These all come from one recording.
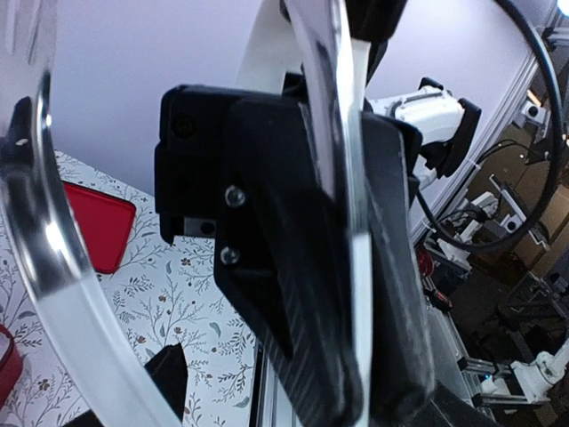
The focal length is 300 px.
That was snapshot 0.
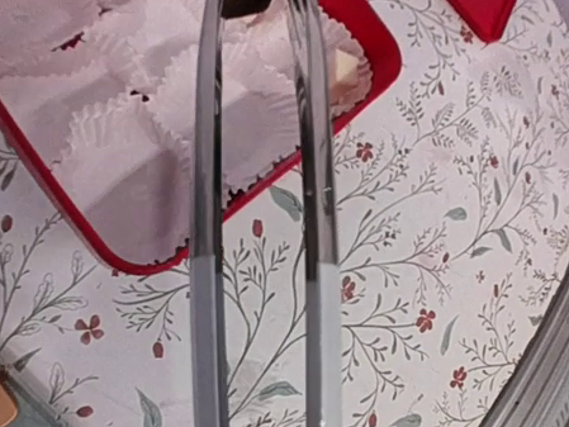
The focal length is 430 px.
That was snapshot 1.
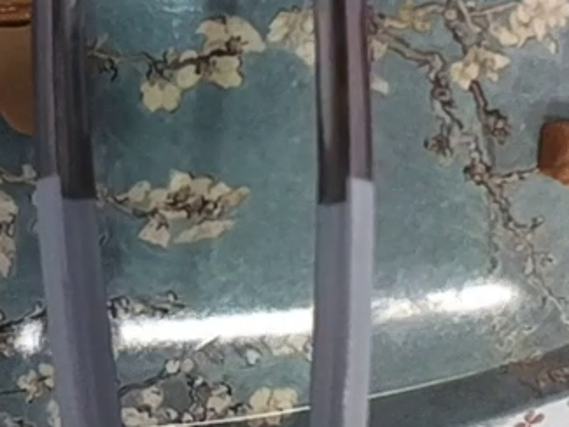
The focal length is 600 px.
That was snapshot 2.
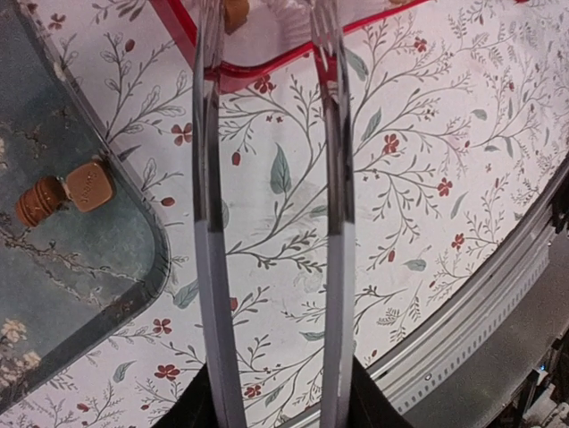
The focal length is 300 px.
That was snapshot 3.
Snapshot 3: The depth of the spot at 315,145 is 0.196 m.
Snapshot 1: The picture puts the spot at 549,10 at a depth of 0.446 m.
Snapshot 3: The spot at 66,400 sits 0.184 m from the camera.
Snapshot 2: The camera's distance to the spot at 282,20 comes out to 0.155 m.
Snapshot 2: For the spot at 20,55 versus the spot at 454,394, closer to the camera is the spot at 20,55.
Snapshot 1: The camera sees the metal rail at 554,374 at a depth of 0.362 m.
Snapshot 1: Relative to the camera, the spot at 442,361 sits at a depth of 0.287 m.
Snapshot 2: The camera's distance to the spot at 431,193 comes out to 0.181 m.
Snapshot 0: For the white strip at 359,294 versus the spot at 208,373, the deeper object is the spot at 208,373.
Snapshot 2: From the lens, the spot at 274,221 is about 0.170 m away.
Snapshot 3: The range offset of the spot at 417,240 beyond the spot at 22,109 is 0.119 m.
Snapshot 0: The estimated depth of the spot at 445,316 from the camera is 0.766 m.
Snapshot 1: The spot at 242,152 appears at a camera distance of 0.212 m.
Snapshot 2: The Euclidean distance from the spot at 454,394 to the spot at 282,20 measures 0.140 m.
